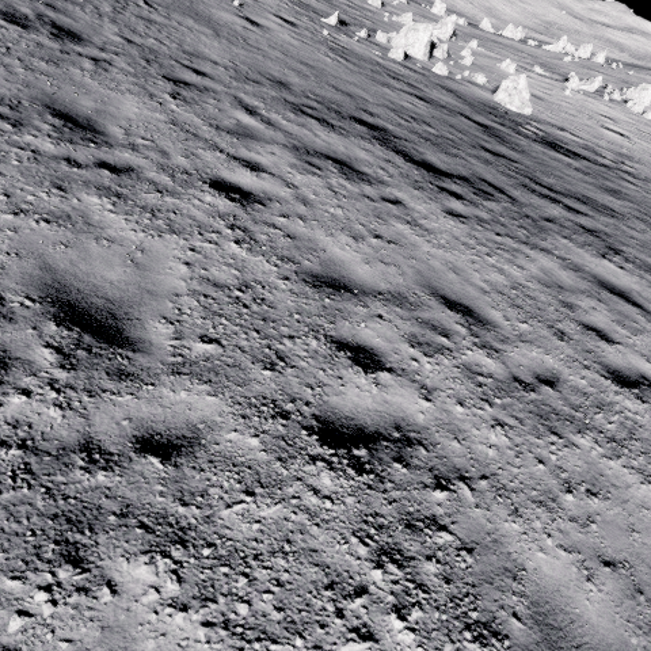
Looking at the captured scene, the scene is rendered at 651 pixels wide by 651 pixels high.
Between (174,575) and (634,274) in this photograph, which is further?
(634,274)

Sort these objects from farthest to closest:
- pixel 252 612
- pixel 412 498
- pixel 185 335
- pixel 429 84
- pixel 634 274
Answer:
pixel 429 84, pixel 634 274, pixel 185 335, pixel 412 498, pixel 252 612

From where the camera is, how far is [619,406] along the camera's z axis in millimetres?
4854

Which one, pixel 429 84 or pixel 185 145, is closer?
pixel 185 145

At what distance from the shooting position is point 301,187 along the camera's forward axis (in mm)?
6908

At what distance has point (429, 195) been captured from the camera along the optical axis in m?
8.32

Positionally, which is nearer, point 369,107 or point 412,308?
point 412,308

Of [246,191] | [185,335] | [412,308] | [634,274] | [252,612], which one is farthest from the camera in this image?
[634,274]

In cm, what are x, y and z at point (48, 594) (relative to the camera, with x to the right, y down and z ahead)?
(-142, 139, 223)

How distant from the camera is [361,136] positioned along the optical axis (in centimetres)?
984

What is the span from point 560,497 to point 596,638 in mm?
1117

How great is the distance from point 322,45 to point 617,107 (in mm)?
21385

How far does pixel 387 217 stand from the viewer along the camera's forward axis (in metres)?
7.01

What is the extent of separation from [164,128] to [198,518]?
6279 millimetres

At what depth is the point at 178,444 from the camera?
3.07 m

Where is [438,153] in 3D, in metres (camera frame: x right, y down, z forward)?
(2.77, -4.07, 10.69)

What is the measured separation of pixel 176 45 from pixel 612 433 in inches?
459

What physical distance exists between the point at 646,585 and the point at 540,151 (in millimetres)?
14760

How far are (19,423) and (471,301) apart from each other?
4934 mm

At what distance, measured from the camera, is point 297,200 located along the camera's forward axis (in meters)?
6.55

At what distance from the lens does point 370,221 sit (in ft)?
22.0

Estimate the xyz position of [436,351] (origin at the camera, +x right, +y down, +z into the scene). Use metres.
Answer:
(1.23, 0.30, 4.68)

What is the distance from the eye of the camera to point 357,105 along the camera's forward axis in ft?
38.6
